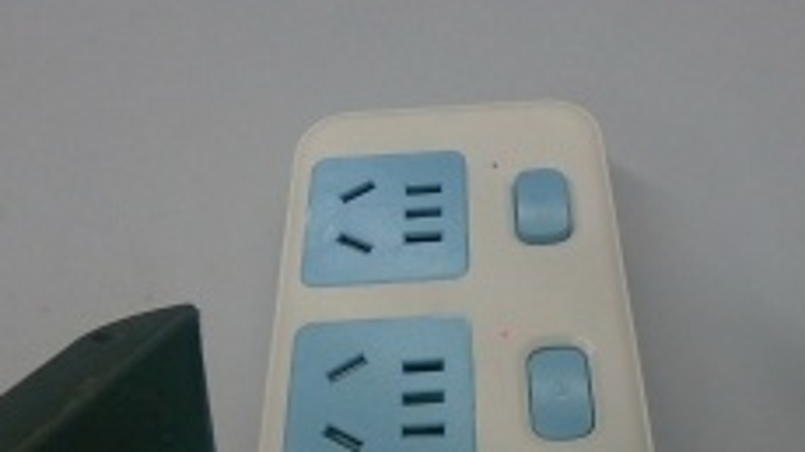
What width must the gripper clear to close on the blue rocker switch near [561, 401]? Measure in centimetres. approximately 1.1 cm
How long is it, the blue rocker switch near [561, 401]? Measure in centimetres. approximately 1.7 cm
